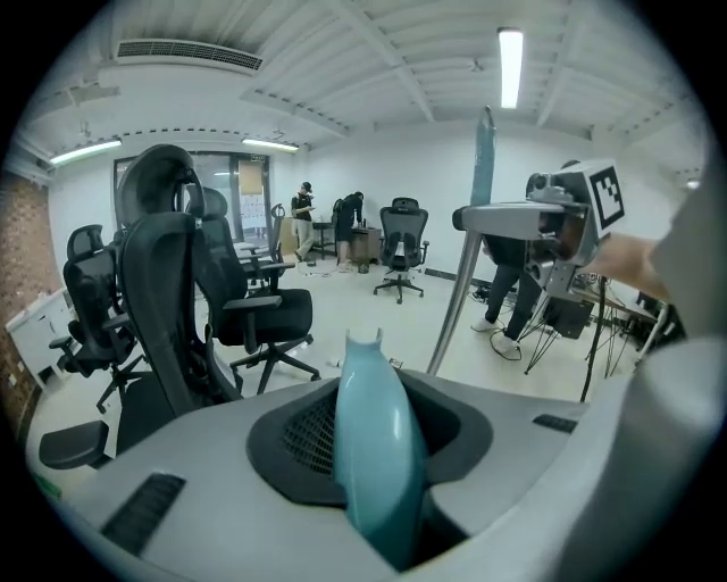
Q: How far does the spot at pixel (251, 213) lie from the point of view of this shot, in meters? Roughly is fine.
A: 3.58 meters.
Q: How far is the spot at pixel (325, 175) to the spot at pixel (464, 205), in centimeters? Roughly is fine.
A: 314 centimeters.
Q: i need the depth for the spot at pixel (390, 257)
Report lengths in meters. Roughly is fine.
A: 1.95 meters.
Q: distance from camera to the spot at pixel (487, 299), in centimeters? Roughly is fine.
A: 215 centimeters.
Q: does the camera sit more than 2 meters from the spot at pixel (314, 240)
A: Yes.
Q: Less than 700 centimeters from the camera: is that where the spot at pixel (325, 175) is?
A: Yes.
